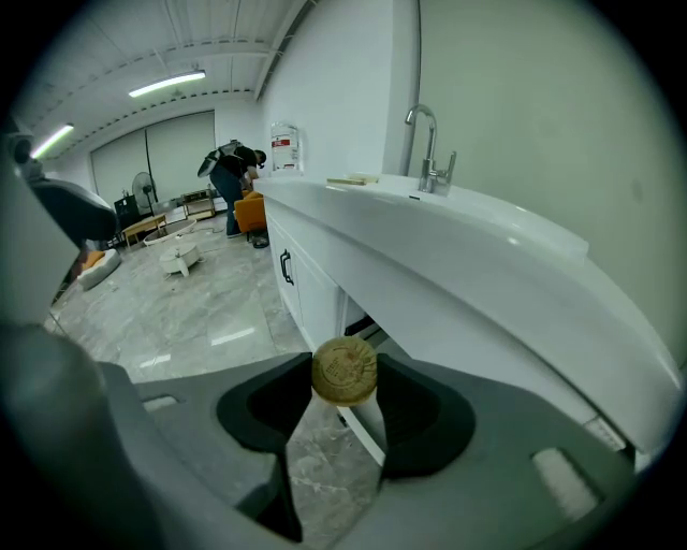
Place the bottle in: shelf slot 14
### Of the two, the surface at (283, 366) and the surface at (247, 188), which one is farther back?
The surface at (247, 188).

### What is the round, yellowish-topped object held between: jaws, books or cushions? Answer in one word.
Jaws

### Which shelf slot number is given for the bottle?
Slot 14

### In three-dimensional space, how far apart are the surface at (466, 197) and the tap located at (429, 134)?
22.1 centimetres.

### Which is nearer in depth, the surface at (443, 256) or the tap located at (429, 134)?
The surface at (443, 256).

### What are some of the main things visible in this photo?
A gripper holding something with a round, yellowish top, a white counter with a faucet, a person bending over, an orange chair and a standing fan.

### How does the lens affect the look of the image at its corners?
The corners are dark and the view is curved, as with a fisheye lens.

